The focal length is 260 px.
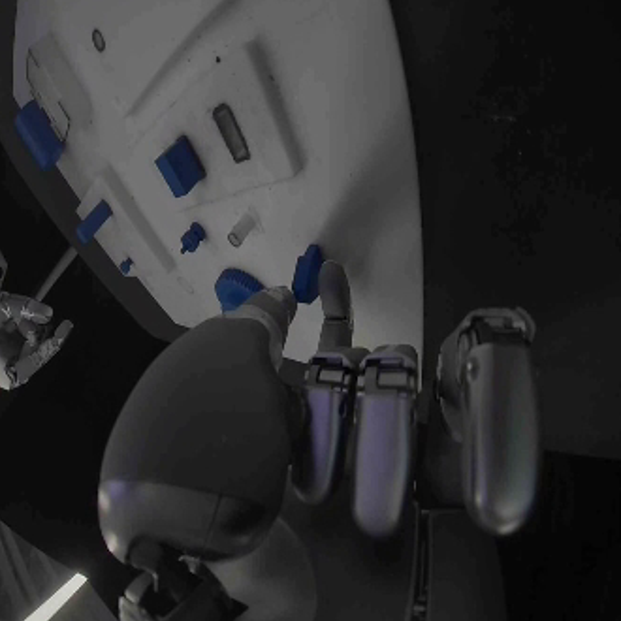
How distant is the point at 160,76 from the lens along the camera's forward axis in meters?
0.097

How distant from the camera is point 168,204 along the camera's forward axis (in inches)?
6.59

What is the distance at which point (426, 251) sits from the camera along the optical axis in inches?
5.04

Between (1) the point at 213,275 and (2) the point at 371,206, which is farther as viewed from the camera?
(1) the point at 213,275

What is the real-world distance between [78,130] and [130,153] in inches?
3.29

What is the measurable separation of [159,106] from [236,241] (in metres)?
0.085

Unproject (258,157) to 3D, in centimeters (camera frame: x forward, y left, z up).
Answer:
(11.2, 2.4, 5.9)

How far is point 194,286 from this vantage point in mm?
266

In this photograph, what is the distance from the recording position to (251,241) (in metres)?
0.173

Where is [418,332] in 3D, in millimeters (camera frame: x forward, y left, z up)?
(158, -70, -11)

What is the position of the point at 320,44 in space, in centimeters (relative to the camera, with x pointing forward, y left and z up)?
(7.6, -0.6, 7.9)

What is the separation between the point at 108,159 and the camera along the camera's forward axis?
0.169 m

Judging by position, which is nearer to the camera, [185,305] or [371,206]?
[371,206]

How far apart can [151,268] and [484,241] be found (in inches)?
11.76

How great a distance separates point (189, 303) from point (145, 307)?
0.268 meters

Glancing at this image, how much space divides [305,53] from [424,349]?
0.165 metres

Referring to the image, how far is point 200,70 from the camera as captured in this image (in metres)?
0.097

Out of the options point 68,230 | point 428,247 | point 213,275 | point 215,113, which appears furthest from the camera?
point 68,230

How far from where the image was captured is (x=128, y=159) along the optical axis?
16.1cm

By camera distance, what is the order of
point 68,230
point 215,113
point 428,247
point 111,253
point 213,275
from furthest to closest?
point 68,230 > point 111,253 > point 213,275 > point 428,247 > point 215,113

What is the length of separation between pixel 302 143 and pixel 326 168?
1.5cm

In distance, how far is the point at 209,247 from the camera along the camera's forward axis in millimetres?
200

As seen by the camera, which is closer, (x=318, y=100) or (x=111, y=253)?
(x=318, y=100)
